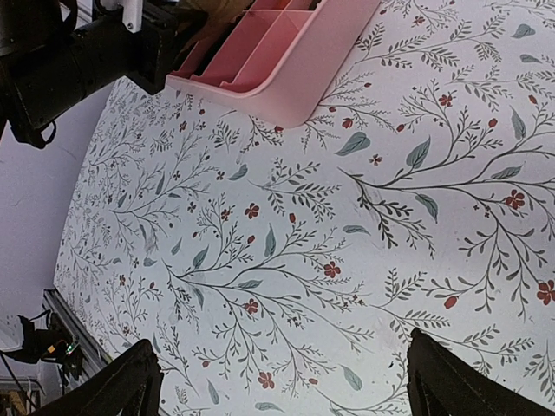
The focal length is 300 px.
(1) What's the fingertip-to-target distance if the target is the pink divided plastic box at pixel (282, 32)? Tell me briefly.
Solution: 11.7 inches in a straight line.
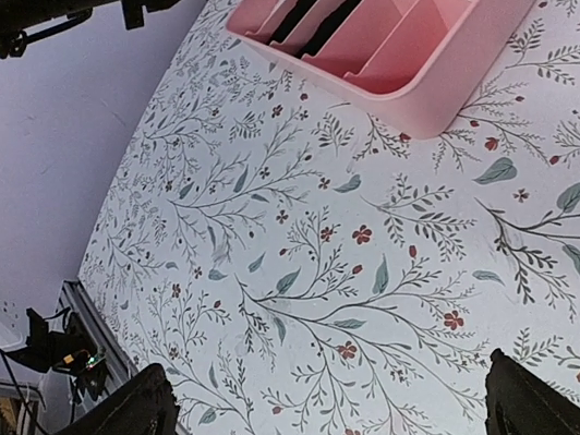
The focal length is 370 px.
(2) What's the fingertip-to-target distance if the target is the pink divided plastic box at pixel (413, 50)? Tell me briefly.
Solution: 11.0 inches in a straight line.
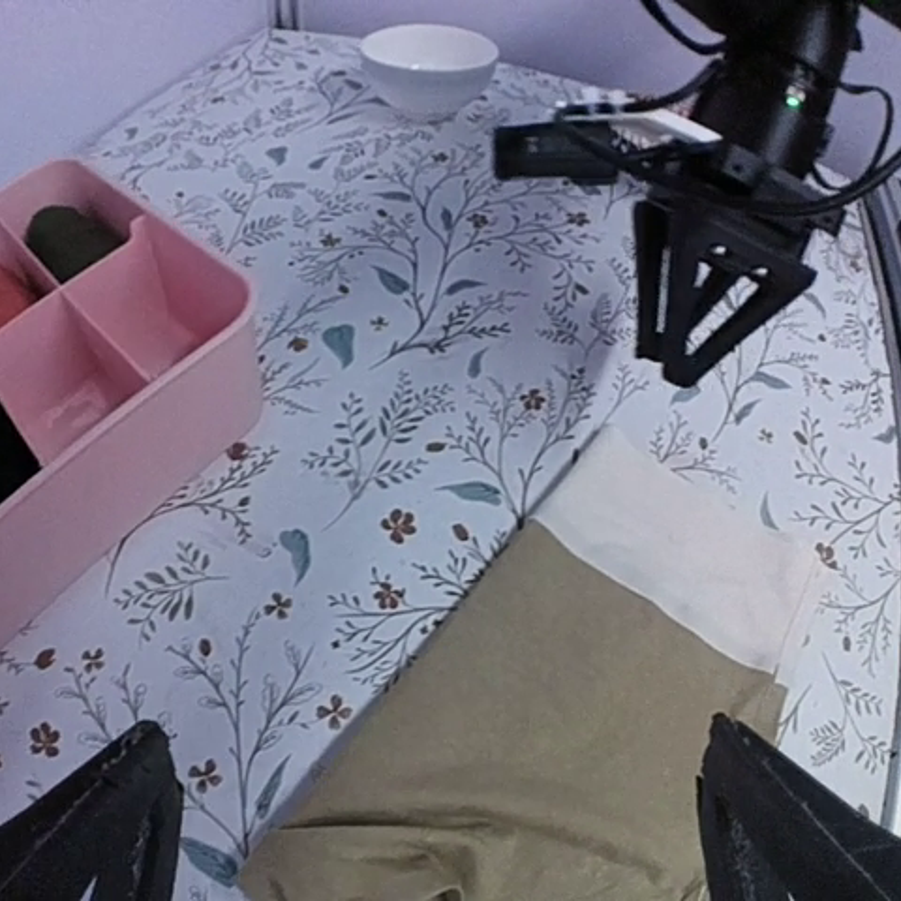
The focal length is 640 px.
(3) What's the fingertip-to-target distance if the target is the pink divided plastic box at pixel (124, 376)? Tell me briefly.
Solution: 10.3 inches in a straight line.
